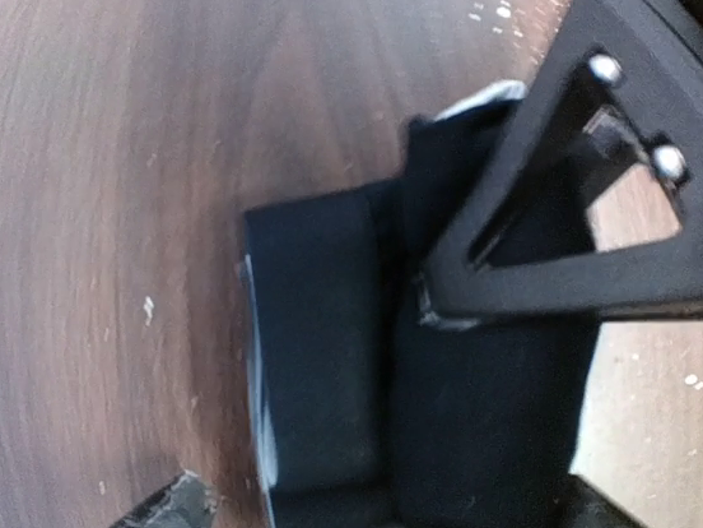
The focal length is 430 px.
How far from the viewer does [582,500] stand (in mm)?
73

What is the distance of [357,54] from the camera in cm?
13.2

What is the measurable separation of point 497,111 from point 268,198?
0.219 ft

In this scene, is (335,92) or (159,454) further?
(335,92)

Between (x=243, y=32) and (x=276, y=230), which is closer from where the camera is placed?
(x=276, y=230)

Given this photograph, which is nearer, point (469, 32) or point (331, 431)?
point (331, 431)

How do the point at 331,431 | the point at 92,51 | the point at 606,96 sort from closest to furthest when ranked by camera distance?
1. the point at 606,96
2. the point at 331,431
3. the point at 92,51

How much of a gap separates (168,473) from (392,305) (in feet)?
0.252

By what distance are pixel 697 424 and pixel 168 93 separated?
23.5 centimetres

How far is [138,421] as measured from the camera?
103 millimetres

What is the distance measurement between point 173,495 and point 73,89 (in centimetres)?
12.6

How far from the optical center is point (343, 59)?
0.131 meters

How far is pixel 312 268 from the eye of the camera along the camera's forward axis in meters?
0.099

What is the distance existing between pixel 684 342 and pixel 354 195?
14.4 centimetres

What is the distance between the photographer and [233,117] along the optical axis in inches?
4.79

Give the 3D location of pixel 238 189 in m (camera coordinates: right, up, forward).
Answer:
(-0.032, 0.021, 0.118)

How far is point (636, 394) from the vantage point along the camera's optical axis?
127 millimetres

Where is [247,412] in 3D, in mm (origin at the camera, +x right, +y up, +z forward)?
(-28, -39, 108)

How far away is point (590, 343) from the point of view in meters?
0.086

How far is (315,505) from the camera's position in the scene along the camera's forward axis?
9.8cm

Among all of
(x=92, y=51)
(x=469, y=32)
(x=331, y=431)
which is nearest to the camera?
(x=331, y=431)

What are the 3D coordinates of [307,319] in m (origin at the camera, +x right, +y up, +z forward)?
(-0.010, -0.013, 0.098)

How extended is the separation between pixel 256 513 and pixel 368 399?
4.8 centimetres
